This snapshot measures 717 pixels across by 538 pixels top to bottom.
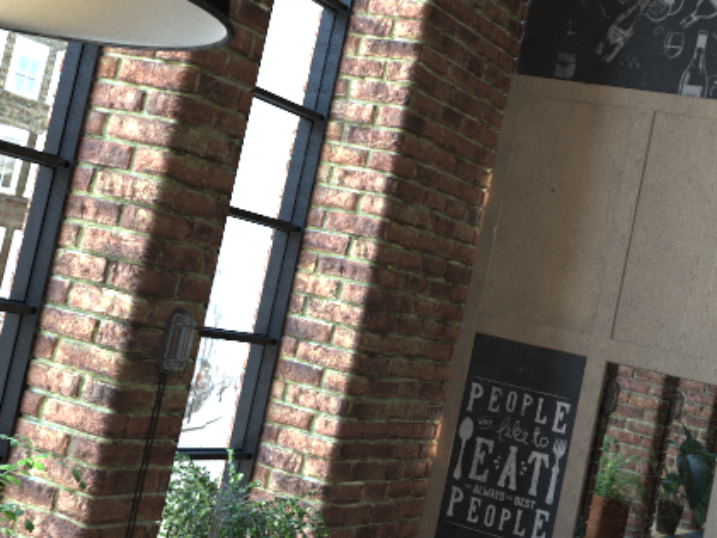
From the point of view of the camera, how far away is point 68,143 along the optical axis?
340 centimetres

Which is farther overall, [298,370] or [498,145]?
[498,145]

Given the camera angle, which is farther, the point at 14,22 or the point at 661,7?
the point at 661,7

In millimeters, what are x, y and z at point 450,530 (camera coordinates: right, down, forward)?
(295, 848, 5085)

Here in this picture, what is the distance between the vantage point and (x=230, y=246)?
4.22 meters

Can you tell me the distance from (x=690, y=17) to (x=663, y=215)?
2.13ft

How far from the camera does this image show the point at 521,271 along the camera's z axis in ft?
16.6

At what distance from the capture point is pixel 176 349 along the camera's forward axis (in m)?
3.40

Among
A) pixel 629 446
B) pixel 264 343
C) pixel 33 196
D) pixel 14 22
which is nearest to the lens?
pixel 14 22

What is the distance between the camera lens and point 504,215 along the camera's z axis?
5.11m

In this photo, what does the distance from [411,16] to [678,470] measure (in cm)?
163

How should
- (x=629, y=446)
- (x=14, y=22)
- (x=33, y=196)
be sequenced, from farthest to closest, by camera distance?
(x=629, y=446) > (x=33, y=196) > (x=14, y=22)

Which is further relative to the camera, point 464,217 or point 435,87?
point 464,217

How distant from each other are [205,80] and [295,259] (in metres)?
1.20

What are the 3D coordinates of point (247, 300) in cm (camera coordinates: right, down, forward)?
(-32, 9, 437)

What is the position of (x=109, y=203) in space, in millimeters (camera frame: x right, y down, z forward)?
(-560, -147, 3356)

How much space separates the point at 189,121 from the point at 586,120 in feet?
6.65

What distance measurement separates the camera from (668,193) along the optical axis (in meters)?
4.91

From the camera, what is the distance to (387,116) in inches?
175

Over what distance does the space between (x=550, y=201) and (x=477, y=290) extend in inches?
15.0

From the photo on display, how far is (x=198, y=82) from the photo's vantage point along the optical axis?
3.36 meters

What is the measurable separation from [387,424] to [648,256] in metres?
1.00

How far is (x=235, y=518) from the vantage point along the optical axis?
3863 mm
